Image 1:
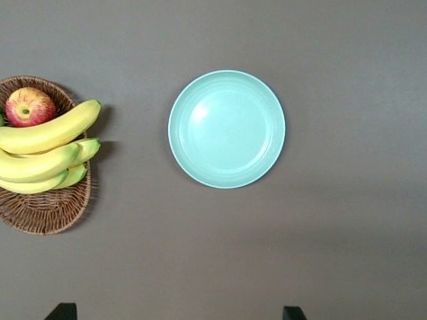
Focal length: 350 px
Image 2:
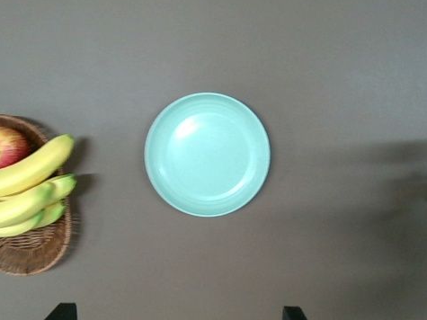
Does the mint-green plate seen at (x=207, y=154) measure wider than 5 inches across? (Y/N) Y
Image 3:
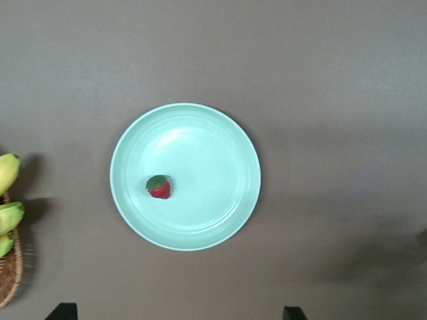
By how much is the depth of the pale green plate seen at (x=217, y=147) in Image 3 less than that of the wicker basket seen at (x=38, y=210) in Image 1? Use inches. 7.4 inches
